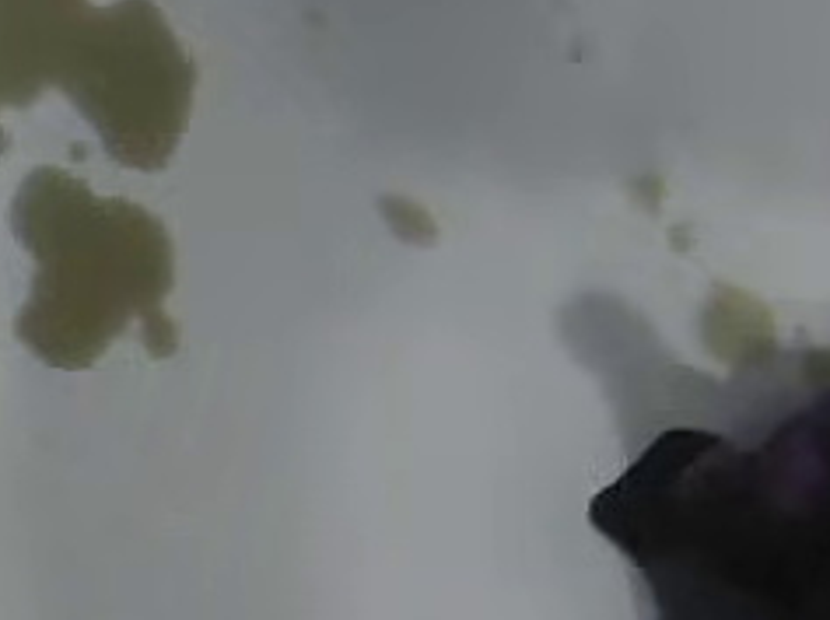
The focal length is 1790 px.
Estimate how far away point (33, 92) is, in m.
0.275
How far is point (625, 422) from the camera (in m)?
0.262
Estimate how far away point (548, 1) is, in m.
0.248
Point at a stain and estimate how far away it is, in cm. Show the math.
Pixel: (103, 250)
Opposite edges: (91, 196), (97, 364)
Size in pixels = √((97 − 91)² + (364 − 196)²) = 168 px
True size ≈ 2.6 cm
Distance = focal length × true size ÷ size in pixels = 1790 × 2.6 ÷ 168 = 27.7 cm
